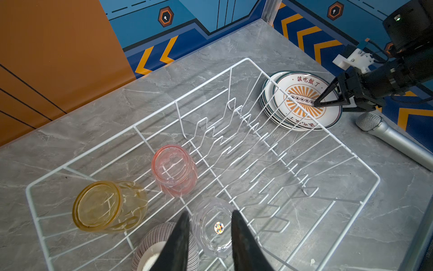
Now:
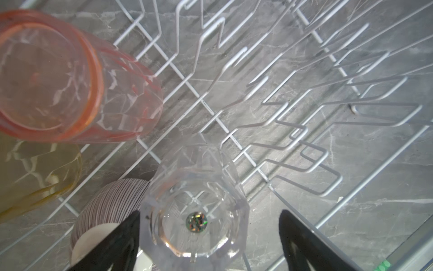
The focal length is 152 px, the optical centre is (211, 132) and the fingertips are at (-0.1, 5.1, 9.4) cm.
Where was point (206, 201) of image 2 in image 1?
[221, 217]
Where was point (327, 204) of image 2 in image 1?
[304, 264]
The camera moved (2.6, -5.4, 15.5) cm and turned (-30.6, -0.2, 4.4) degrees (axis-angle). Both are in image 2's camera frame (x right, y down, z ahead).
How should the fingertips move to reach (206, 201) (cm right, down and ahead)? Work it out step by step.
Match in image 1: (221, 217)
Lens distortion: small, but non-square pixels can throw off triangulation
Estimated depth ≈ 9.2 cm
Right of the camera ≈ -0.3 cm
Down from the camera ≈ 3.9 cm
Offset = (right, down, depth) − fingertips = (-0.3, 3.9, 9.2) − (-0.1, 5.1, 9.4) = (-0.2, -1.2, -0.2) cm
Between the fingers? maybe
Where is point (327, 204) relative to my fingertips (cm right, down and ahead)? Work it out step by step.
Match in image 1: (304, 264)
Lens distortion: small, but non-square pixels can throw off triangulation
Estimated depth ≈ 21.9 cm
Right of the camera ≈ 16.9 cm
Down from the camera ≈ 9.6 cm
Offset = (right, down, depth) − fingertips = (16.9, 9.6, 21.9) − (-0.1, 5.1, 9.4) = (17.0, 4.5, 12.5) cm
Between the fingers? no
